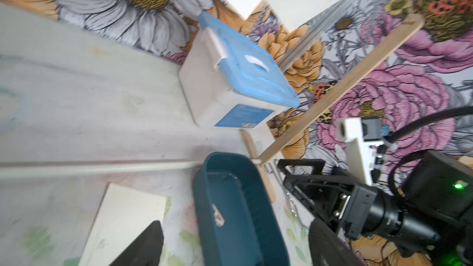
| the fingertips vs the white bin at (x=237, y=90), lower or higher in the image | Lower. |
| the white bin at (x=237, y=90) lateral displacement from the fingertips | Left: 0.002m. |
